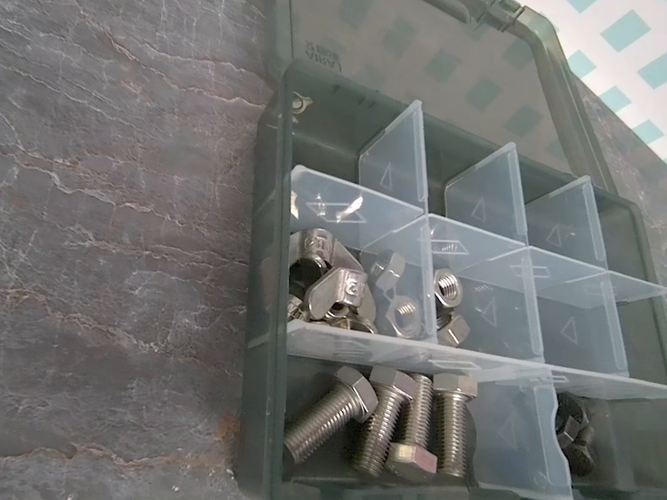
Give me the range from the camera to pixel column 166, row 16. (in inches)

9.9 in

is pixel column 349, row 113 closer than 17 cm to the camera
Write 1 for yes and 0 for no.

0

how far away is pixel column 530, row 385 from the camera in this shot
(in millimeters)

243 mm

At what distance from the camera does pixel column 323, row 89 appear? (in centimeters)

24.4 cm

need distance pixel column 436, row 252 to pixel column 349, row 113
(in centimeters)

9.1 cm

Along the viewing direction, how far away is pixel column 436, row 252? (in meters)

0.272 m

